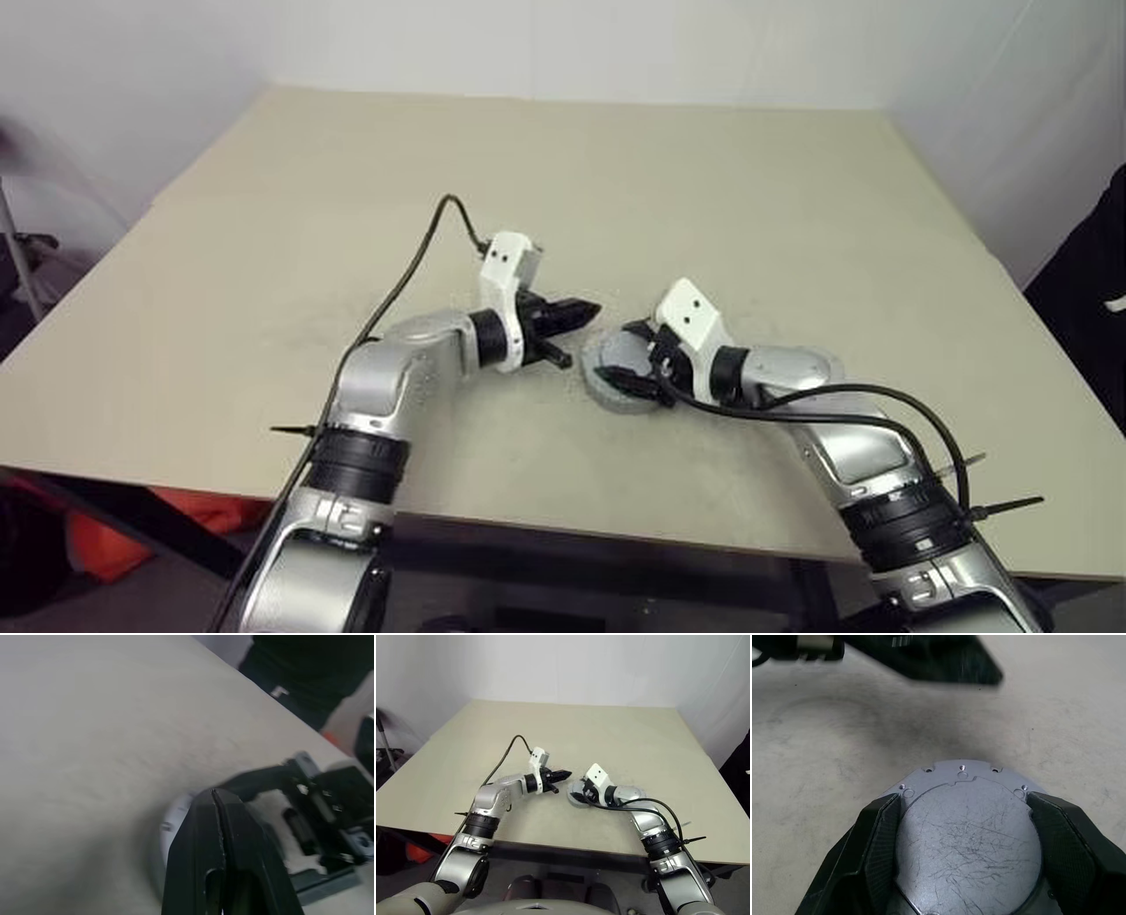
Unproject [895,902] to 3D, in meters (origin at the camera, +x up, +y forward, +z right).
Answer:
(-0.044, 0.078, -0.014)

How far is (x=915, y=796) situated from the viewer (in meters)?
0.103

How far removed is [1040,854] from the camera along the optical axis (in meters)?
0.086

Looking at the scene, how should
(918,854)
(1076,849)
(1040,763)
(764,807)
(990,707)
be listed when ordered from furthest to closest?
(990,707)
(1040,763)
(764,807)
(918,854)
(1076,849)

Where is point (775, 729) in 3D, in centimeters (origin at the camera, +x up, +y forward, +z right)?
(3.2, 16.4, -11.7)

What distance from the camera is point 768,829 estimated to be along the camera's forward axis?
0.120m

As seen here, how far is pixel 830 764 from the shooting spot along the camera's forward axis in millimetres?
149

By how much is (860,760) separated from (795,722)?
64 millimetres

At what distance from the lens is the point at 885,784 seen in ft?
0.470

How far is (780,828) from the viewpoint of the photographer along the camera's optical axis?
0.121 metres

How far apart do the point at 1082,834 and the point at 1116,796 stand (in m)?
0.112

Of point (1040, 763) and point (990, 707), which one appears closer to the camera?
point (1040, 763)

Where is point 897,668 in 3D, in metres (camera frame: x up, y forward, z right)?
(0.043, 0.092, -0.016)

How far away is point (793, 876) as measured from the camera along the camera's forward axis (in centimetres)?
10.8

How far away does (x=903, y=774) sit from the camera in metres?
0.148

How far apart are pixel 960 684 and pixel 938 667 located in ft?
0.036

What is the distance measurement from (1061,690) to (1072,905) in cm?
20.7

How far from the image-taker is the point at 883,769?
14.9 cm

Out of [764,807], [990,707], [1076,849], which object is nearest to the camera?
[1076,849]

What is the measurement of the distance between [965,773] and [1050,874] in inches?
2.11

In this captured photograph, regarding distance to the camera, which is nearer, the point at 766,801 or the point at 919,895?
the point at 919,895
